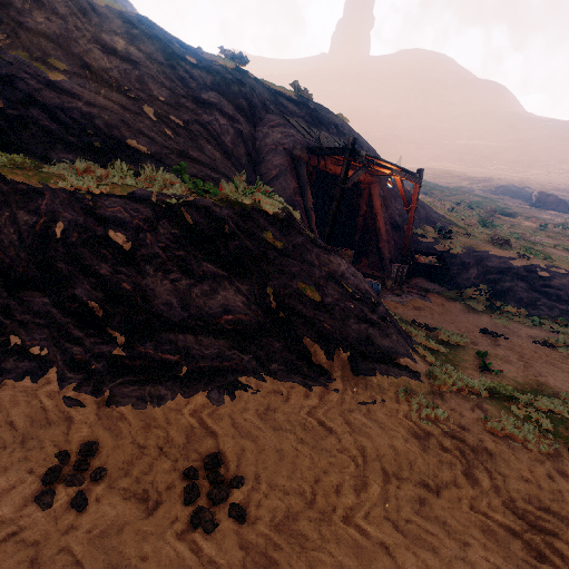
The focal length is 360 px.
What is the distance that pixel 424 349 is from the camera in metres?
7.57

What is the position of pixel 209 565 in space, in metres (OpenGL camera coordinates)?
(-0.54, -2.08, -2.69)

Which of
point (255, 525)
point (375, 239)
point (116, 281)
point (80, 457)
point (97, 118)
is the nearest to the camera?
point (255, 525)

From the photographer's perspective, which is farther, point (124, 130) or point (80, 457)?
point (124, 130)

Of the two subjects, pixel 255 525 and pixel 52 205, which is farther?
pixel 52 205

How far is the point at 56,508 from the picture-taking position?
2.90m

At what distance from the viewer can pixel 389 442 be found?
14.0ft

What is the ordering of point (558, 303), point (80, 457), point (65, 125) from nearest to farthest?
point (80, 457) → point (65, 125) → point (558, 303)

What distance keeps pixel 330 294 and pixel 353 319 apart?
0.61 meters

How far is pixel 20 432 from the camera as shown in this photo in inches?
134

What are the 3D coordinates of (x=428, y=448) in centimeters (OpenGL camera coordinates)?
(181, -205, -435)

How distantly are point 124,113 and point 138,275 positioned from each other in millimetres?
6226

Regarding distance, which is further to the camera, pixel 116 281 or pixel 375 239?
pixel 375 239

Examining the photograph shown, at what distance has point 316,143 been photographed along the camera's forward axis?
14148 mm

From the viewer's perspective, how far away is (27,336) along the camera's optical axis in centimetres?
421

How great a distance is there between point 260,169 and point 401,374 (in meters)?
9.31

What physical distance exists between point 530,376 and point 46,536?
27.6ft

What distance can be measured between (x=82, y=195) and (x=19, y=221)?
963 millimetres

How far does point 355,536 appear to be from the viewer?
3034mm

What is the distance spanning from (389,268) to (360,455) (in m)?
12.8

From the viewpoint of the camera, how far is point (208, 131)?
36.8 ft

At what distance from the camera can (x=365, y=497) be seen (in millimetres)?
3453

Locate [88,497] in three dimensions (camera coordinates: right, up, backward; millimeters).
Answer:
(-1575, -1727, -3023)
